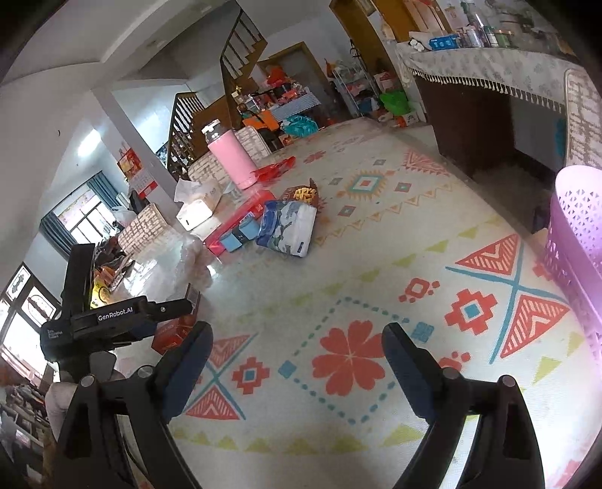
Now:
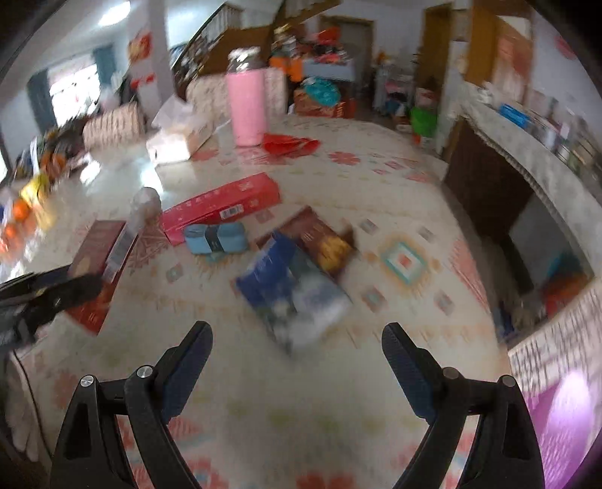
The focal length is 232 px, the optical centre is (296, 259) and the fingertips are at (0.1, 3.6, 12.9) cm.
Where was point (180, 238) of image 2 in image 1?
[219, 246]
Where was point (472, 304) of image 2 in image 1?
[431, 178]
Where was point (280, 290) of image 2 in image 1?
[274, 224]
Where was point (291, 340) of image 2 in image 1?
[288, 244]
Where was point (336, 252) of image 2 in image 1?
[304, 194]
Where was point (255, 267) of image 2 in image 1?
[261, 226]
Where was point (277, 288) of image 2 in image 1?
[273, 224]
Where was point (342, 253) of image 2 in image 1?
[309, 193]
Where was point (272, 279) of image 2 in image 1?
[269, 222]
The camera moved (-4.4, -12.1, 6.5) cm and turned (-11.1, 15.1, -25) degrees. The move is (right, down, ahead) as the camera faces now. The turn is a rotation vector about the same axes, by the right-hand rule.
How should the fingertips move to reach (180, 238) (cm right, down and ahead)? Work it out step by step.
Same point in image 1: (219, 246)
Lens distortion: small
With the camera's turn undone = (219, 246) rotated by (11.1, -15.1, 25) degrees = (165, 144)
Shift in y = 144 - 238 = -94 px
Pixels from centre = 144 - 259 = -115 px
Depth = (focal length · move down - pixels from centre · move ahead) / shift = (232 · (-12.1) - (-115) · 6.5) / (-94) = (-2807.2 - (-747.5)) / (-94) = -2059.7 / (-94) = 21.9 cm
Right of the camera ≈ -12.1 cm
Down from the camera ≈ -2.2 cm
Offset = (right, down, depth) - fingertips = (-12.1, -2.2, 21.9) - (0.1, 3.6, 12.9) = (-12.2, -5.8, 9.0) cm
Between the fingers? no
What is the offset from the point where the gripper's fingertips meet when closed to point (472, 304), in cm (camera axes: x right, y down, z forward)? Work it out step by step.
Same point in image 1: (431, 178)
Lens distortion: too large to triangulate
Depth ≈ 17.5 cm
Right of the camera ≈ 17.1 cm
Down from the camera ≈ 4.4 cm
Offset = (right, down, depth) - fingertips = (17.1, 4.4, 17.5) - (0.1, 3.6, 12.9) = (17.0, 0.8, 4.6) cm
Between the fingers? no
